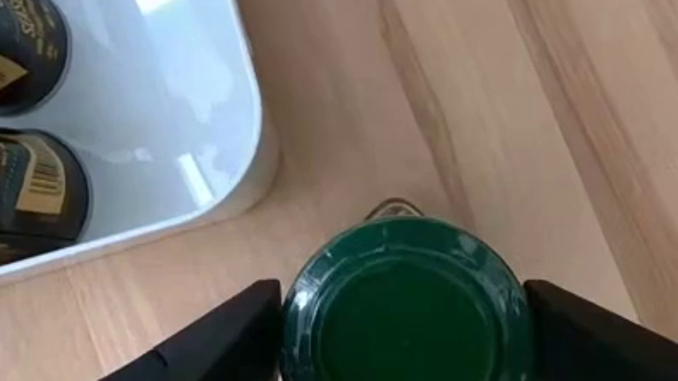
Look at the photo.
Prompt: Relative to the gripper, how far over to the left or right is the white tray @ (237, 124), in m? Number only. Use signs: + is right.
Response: -0.052

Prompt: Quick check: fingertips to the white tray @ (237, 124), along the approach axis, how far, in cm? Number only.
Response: 10.4

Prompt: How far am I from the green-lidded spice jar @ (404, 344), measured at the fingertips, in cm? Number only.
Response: 1.8

